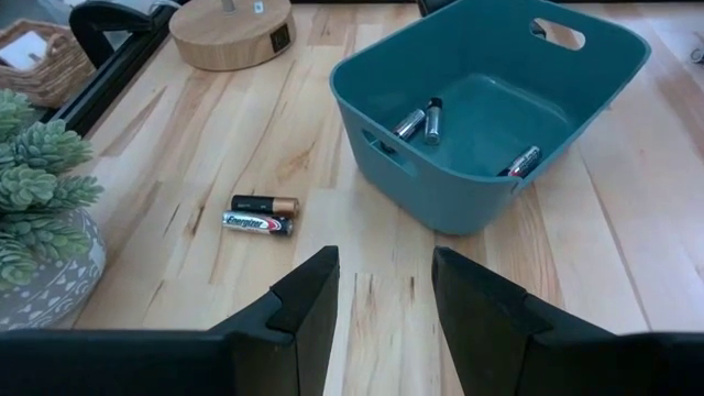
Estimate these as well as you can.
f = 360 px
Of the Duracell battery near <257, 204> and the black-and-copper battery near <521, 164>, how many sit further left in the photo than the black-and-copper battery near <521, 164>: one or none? one
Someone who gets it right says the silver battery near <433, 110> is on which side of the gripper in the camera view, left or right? right
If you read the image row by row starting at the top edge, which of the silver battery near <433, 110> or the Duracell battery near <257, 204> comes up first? the silver battery
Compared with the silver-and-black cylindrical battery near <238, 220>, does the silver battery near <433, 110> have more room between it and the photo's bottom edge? yes
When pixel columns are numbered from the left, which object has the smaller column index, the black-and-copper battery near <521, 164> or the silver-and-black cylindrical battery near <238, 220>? the silver-and-black cylindrical battery
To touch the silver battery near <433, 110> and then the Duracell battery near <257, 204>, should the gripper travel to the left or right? left
